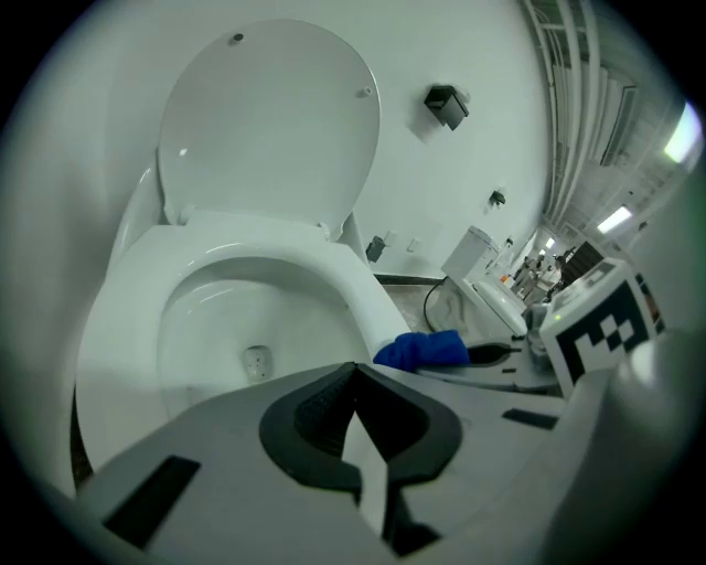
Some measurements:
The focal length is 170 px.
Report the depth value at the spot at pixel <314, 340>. It's about 33.9 centimeters away.
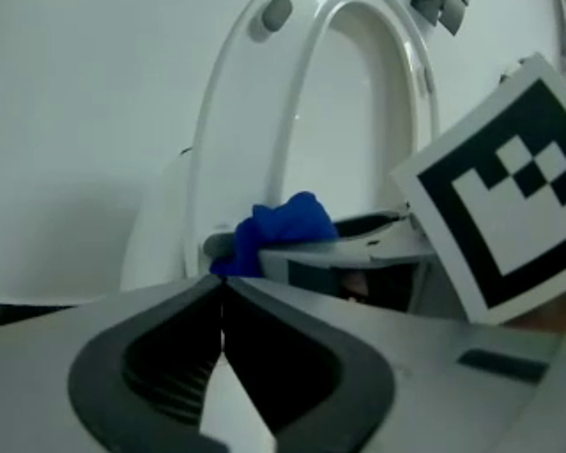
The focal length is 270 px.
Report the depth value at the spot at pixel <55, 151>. It's about 34.2 centimeters away.
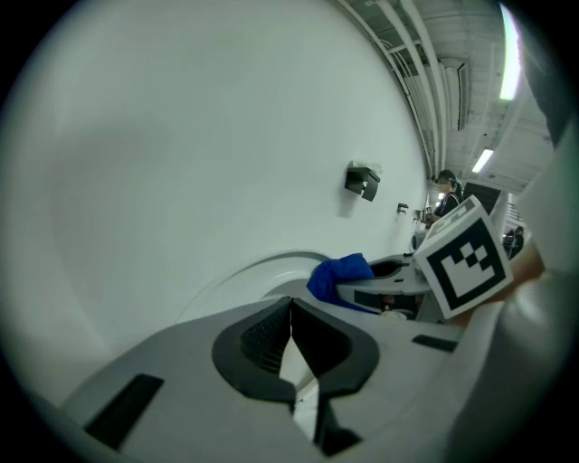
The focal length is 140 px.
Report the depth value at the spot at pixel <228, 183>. It's about 34.6 centimeters away.
